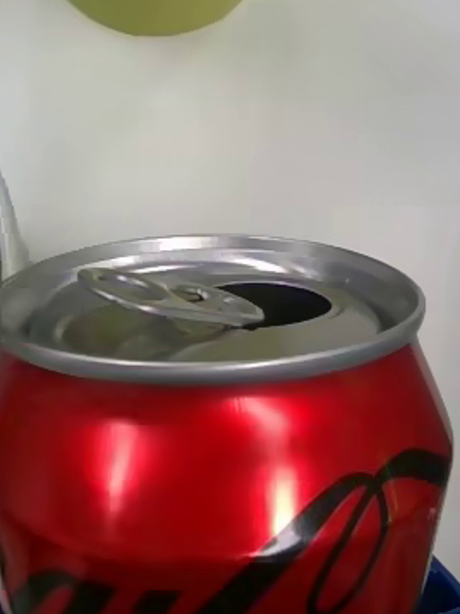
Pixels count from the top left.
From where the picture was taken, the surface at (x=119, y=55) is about 469 mm away.
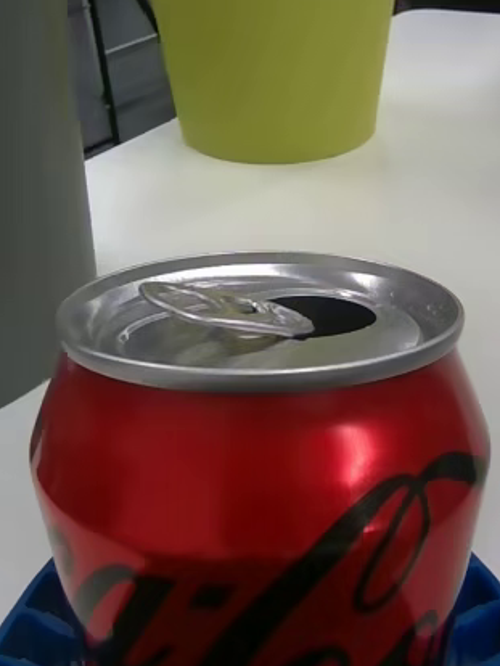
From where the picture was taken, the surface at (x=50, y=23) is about 235 mm away.
